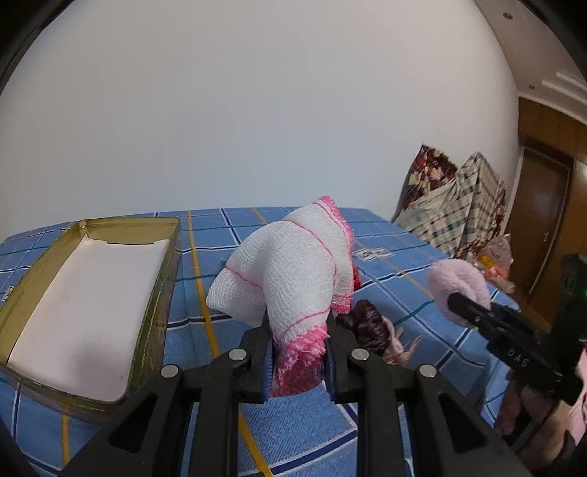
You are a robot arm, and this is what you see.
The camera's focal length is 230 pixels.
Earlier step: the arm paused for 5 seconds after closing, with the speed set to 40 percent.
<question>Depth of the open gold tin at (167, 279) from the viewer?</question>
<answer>About 20.3 centimeters.</answer>
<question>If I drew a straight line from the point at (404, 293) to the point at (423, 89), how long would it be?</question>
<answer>Just about 72.0 centimeters.</answer>
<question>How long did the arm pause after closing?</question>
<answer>The arm paused for 5 seconds.</answer>
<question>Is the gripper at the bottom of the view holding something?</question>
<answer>Yes, the gripper is holding something.</answer>
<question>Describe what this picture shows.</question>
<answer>A black gripper holds a white and pink piece of fabric over a table with a striped blue covering, with an open container on the left, more fabric items behind, and another gripper on the right holding a pale fluffy item.</answer>
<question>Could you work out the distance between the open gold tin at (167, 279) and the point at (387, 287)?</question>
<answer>About 29.0 centimeters apart.</answer>
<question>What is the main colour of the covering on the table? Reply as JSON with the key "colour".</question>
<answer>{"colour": "blue"}</answer>
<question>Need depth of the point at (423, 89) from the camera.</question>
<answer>The camera is 53.4 centimeters from the point at (423, 89).</answer>
